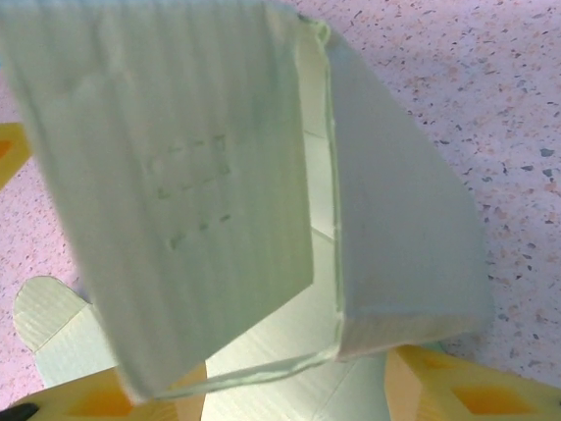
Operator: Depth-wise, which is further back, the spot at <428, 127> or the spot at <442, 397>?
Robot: the spot at <428, 127>
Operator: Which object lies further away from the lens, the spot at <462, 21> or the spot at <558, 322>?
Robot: the spot at <462, 21>
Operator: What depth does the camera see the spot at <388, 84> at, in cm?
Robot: 19.2 cm
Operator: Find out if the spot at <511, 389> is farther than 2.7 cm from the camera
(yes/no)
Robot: yes
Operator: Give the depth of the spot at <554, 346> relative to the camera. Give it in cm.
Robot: 11.4 cm
